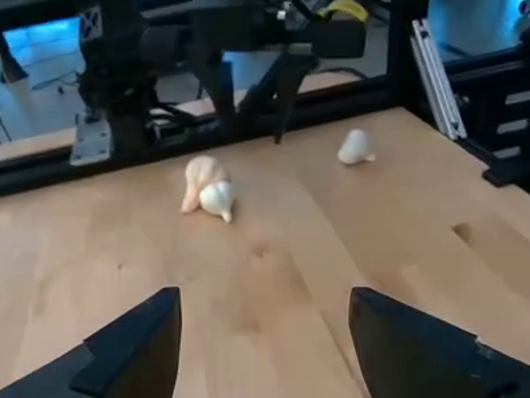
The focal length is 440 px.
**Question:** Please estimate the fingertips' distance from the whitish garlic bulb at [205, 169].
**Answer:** My estimate: 349 mm.

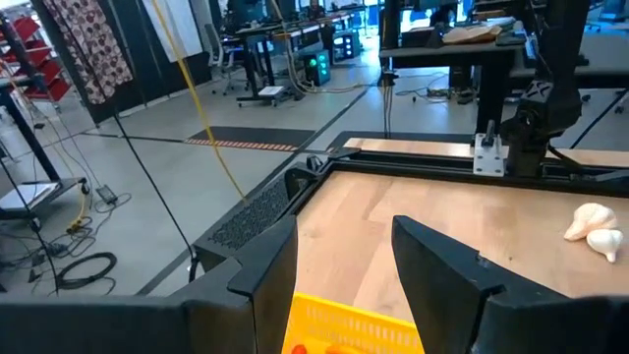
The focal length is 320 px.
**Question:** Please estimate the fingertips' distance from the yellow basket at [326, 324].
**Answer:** My estimate: 263 mm.

